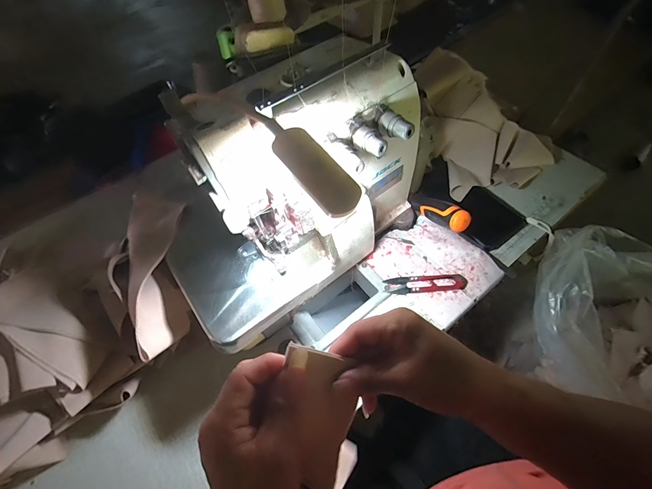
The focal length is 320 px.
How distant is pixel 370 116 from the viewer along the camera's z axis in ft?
1.016

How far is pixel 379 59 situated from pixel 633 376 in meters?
0.442

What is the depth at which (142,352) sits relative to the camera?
29.9 centimetres

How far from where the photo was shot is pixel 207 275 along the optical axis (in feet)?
1.082

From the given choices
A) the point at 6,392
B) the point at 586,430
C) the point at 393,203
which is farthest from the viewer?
the point at 393,203

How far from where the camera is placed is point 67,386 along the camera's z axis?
0.314m

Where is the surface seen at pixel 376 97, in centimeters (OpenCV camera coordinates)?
(4.8, -14.0, 30.2)

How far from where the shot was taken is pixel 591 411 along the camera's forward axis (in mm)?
231

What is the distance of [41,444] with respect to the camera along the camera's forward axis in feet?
1.060

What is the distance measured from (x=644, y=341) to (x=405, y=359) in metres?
0.369

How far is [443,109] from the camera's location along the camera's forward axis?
1.568 ft

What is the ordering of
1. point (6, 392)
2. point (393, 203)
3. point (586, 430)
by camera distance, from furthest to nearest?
point (393, 203) > point (6, 392) > point (586, 430)

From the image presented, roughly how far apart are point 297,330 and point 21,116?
1.861m

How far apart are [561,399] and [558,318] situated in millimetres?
161

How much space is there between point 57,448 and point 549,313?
55.7 centimetres

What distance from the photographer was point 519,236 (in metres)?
0.449

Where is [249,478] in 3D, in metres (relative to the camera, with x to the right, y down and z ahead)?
(-0.040, 0.123, 0.167)

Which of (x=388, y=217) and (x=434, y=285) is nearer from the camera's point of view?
(x=434, y=285)

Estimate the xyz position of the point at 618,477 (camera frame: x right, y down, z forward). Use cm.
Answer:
(18.8, 14.9, 20.3)

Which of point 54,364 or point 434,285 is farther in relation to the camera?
point 434,285

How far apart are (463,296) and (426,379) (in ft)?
0.784

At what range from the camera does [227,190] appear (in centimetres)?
26.2

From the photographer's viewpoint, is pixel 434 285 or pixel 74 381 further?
pixel 434 285
